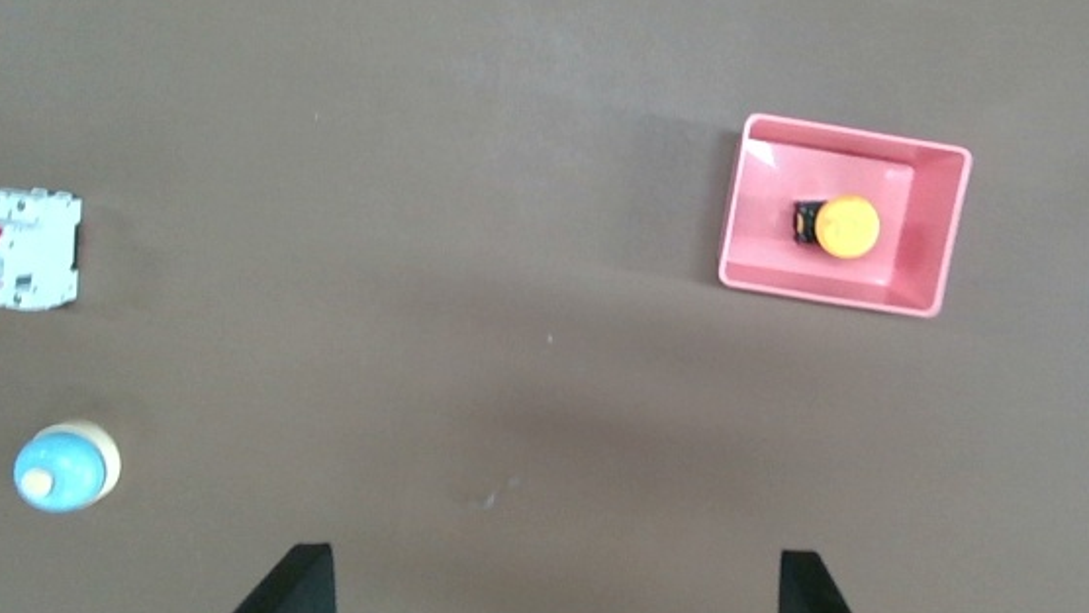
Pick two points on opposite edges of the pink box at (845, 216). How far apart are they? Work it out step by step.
Real size ≈ 15.0 cm
Opposite edges: (731, 197), (955, 235)
Apparent size = √((955 - 731)² + (235 - 197)²) = 227 px
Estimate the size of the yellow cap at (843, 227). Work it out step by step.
Real size ≈ 3.6 cm
Opposite edges: (815, 227), (878, 227)
Apparent size = 878 - 815 = 63 px
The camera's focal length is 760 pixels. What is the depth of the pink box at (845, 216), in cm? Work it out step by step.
Depth = focal length × real size / apparent size = 760 × 15.0 / 227 = 50.2 cm
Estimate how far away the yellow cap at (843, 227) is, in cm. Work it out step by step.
Depth = focal length × real size / apparent size = 760 × 3.6 / 63 = 43.4 cm
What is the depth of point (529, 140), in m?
0.536
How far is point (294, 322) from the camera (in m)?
0.556
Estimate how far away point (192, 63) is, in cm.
53.0
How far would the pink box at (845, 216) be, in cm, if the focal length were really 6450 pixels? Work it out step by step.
Depth = focal length × real size / apparent size = 6450 × 15.0 / 227 = 426.2 cm
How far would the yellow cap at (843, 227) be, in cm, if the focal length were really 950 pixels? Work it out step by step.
Depth = focal length × real size / apparent size = 950 × 3.6 / 63 = 54.3 cm
